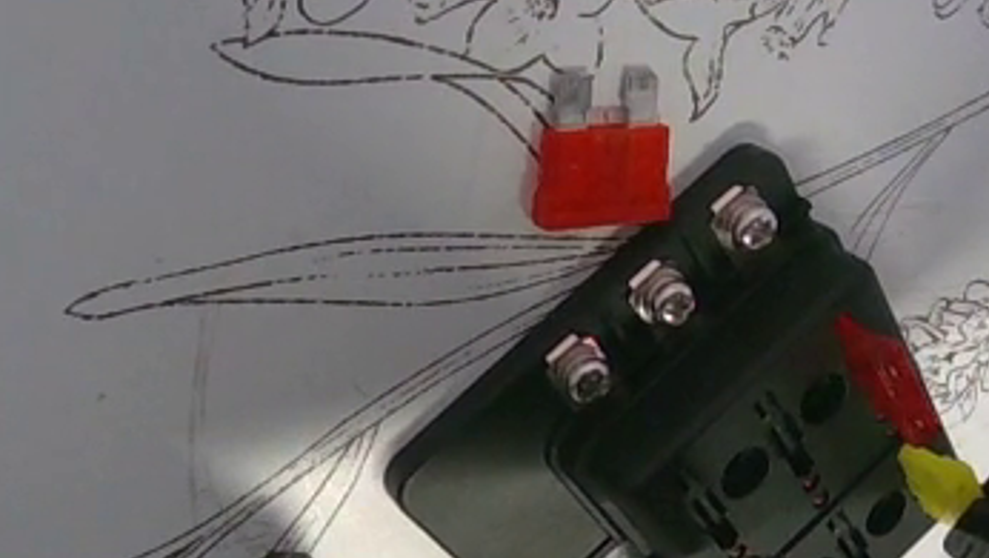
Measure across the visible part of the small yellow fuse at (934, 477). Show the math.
Actual size: about 1.3 cm
Opposite edges: (903, 446), (965, 509)
Size in the image = sqrt((965 - 903)^2 + (509 - 446)^2) = 88 px
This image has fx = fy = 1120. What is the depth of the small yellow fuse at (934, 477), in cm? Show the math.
Distance = focal length * actual size / size in the image = 1120 * 1.3 / 88 = 16.5 cm
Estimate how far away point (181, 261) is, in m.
0.126
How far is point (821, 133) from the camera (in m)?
0.160
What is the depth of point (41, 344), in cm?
12.3
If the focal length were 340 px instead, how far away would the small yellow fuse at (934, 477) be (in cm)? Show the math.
Distance = focal length * actual size / size in the image = 340 * 1.3 / 88 = 5.0 cm
